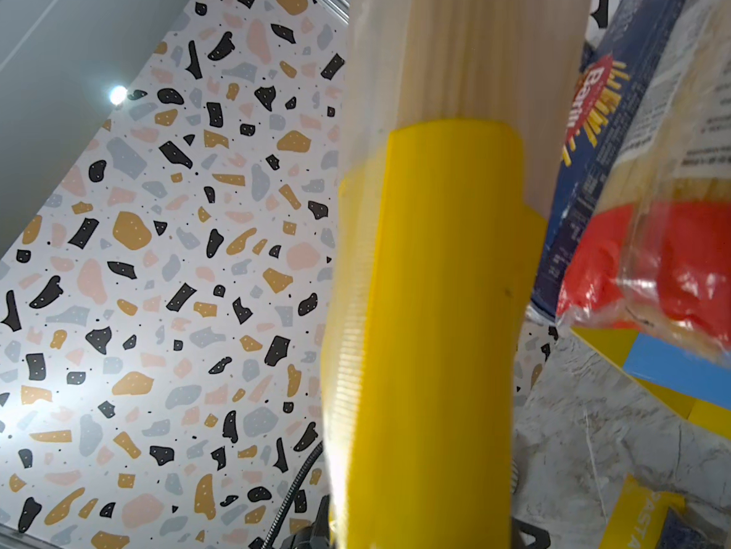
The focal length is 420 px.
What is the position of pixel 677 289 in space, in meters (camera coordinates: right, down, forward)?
(0.117, 0.005, 0.140)

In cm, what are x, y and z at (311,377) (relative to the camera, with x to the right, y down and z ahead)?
(-9.8, 18.9, 84.5)

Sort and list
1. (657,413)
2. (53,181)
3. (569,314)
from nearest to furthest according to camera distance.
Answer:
(569,314)
(657,413)
(53,181)

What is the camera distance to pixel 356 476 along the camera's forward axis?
0.220ft

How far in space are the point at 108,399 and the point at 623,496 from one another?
83.0 centimetres

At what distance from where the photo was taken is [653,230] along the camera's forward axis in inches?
6.00

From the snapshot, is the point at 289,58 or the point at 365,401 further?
the point at 289,58

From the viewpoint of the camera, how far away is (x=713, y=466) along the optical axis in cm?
45.3

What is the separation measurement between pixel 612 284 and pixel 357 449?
147mm

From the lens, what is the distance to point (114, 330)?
79.7 centimetres

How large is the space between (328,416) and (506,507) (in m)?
0.033

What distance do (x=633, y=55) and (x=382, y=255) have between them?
266mm

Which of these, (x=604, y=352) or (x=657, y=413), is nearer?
(x=604, y=352)

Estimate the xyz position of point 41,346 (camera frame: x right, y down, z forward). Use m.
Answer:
(-0.526, 0.111, 0.780)

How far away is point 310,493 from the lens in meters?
0.840

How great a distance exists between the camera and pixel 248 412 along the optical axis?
0.828m

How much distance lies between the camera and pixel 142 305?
803 millimetres

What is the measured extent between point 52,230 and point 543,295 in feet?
2.776

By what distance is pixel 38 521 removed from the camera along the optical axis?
769 millimetres

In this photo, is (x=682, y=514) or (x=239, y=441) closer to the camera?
(x=682, y=514)

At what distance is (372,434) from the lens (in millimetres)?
66

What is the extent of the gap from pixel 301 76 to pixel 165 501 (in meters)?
0.766

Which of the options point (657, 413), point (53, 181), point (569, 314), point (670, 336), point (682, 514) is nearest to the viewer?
point (670, 336)
